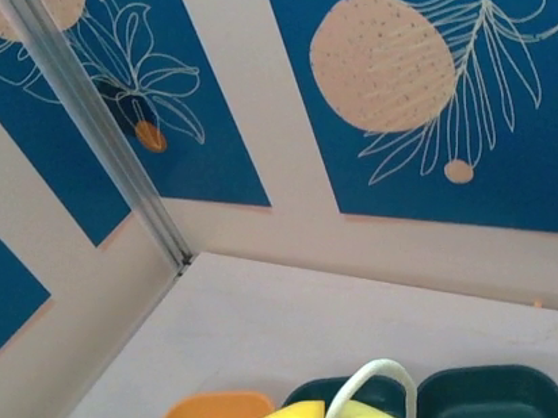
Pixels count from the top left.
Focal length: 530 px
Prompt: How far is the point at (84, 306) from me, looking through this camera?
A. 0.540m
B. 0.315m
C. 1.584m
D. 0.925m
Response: D.

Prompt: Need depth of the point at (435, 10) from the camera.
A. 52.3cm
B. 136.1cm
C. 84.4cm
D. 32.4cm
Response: A.

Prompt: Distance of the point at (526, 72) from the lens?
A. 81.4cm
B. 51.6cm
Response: B.

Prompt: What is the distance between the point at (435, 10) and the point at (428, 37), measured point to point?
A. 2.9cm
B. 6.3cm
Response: A.

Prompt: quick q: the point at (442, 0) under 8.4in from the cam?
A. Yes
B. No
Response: B.

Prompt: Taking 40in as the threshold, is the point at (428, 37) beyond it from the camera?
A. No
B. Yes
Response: A.

